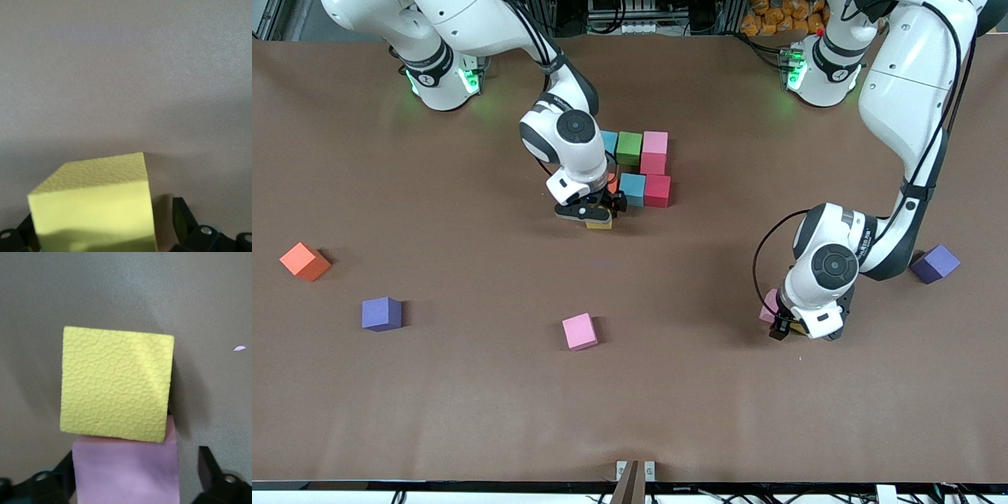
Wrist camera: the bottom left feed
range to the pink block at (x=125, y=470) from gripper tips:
5 cm
